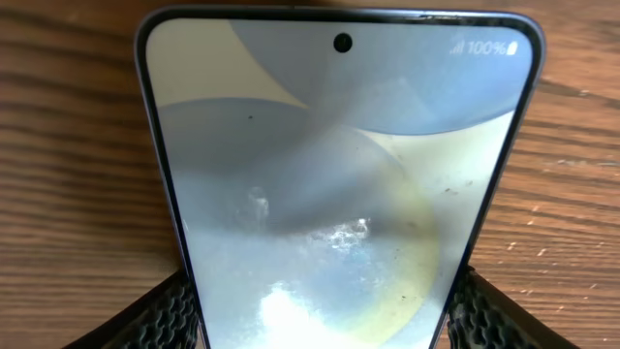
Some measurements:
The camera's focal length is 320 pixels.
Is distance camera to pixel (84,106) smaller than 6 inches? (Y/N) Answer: Y
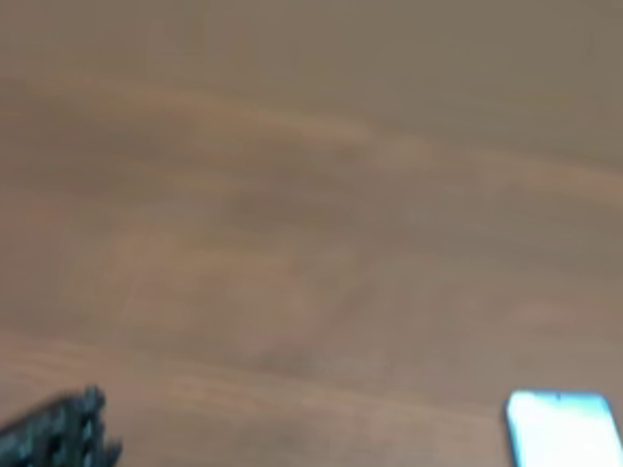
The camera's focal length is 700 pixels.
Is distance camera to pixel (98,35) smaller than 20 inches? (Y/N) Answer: N
